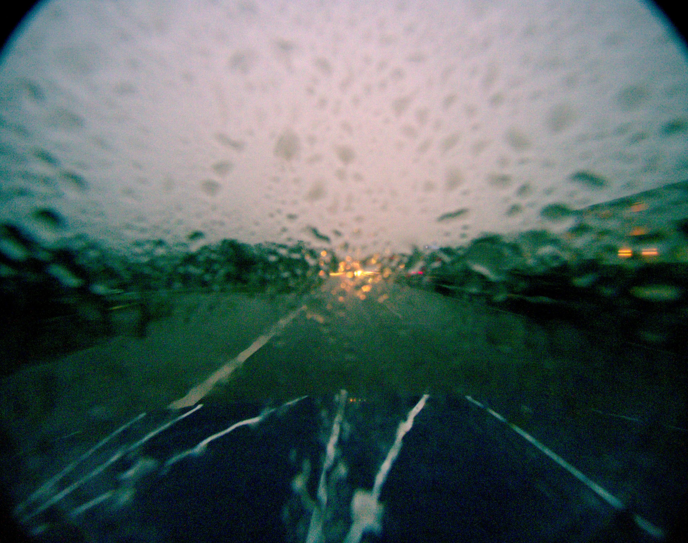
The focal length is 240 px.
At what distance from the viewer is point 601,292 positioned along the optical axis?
20.9ft

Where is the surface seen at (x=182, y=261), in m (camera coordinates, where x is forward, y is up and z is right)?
(77.08, 4.05, -51.85)

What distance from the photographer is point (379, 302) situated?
1263cm

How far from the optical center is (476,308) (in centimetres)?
1000

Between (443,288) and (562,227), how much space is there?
37.9m

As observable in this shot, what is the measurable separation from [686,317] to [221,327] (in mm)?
11316

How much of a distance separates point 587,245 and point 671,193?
34.4ft

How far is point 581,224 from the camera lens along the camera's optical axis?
121 ft

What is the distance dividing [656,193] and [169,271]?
100395 millimetres

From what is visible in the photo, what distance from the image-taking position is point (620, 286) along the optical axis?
18.9ft

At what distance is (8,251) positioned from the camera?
13.8m

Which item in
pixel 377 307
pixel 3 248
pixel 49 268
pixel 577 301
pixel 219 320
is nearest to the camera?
pixel 577 301

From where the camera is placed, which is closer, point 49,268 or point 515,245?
point 49,268

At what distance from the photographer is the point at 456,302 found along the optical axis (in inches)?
474

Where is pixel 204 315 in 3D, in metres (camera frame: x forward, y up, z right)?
(11.33, -1.94, -6.62)

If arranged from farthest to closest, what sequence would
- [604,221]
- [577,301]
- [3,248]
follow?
[604,221] > [3,248] > [577,301]

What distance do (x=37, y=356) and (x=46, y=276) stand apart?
55.2 feet

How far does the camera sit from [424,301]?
12410mm

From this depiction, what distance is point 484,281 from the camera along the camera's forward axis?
1144 centimetres

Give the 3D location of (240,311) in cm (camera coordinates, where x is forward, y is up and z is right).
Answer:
(1184, -183, -514)

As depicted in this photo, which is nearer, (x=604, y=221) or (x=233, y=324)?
(x=233, y=324)

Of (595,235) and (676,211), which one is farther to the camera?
(595,235)

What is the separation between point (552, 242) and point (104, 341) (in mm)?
56239
